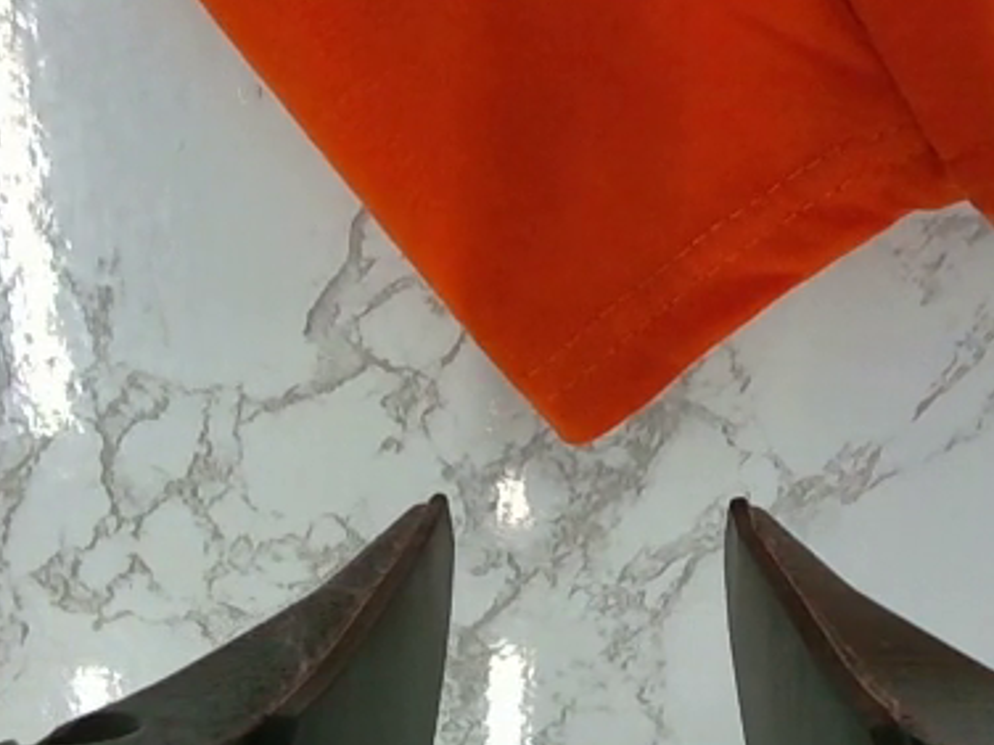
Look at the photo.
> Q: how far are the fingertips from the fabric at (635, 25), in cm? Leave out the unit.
7.7
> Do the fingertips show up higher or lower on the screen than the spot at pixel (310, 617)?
higher
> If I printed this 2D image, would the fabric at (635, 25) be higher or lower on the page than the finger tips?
higher
